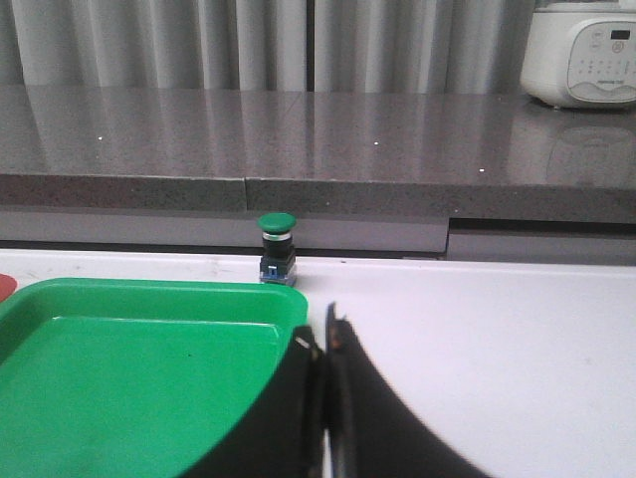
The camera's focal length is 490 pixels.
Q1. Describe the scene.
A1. A dark gripper reaches over a white table that holds a green tray and a small dark object with a round green top. Part of something red shows at the left edge. Behind the table is a dark, glossy counter with a white appliance on it.

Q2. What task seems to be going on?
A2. The gripper seems to be working with items on a white table, though it isn't clear exactly what it will do.

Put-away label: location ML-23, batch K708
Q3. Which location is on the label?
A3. The label gives the location as ML-23.

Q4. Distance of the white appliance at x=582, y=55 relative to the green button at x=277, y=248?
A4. 26.2 inches

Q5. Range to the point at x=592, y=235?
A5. 21.3 inches

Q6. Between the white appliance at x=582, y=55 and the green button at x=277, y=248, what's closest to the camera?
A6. The green button

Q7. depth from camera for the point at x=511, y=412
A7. 13.9 inches

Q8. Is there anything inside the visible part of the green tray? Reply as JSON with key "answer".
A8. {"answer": "no"}

